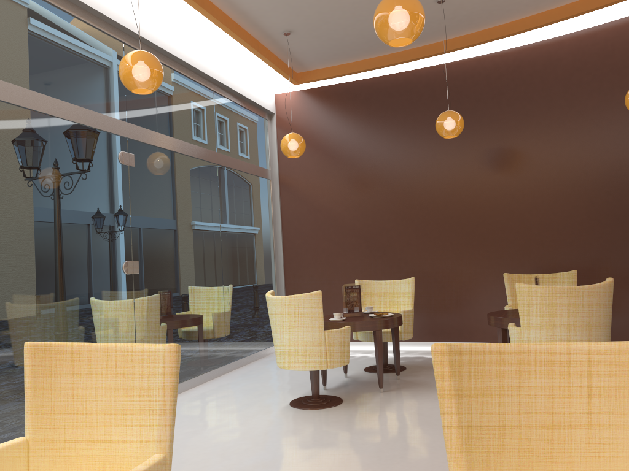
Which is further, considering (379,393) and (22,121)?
(379,393)

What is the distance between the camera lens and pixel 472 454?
4.79ft

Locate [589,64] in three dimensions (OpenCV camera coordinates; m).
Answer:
(3.20, -1.99, 6.35)

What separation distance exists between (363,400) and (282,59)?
183 inches

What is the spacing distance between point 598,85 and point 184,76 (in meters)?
4.72

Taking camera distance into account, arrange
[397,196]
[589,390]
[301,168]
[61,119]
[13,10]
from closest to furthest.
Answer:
[589,390]
[13,10]
[61,119]
[397,196]
[301,168]

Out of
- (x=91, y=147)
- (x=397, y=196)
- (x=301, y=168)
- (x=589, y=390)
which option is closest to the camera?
(x=589, y=390)

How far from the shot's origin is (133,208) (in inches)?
199

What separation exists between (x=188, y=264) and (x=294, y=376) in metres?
1.69

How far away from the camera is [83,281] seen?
440 centimetres

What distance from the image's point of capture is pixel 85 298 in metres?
4.40

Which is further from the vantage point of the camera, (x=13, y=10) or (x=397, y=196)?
(x=397, y=196)

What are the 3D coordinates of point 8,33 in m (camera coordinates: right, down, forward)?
(-2.18, -1.44, 3.89)

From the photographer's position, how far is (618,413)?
1493mm

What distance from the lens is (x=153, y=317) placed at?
5.22 m

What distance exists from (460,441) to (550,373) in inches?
13.8

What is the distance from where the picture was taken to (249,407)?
4829 millimetres

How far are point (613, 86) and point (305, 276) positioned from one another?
457cm

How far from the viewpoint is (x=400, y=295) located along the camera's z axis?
21.0 feet

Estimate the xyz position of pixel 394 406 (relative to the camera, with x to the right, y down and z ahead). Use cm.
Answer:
(68, 145, 460)

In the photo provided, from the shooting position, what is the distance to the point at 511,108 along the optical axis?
6843 mm

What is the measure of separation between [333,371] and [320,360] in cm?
172

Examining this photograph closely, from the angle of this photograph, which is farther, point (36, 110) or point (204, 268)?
point (204, 268)
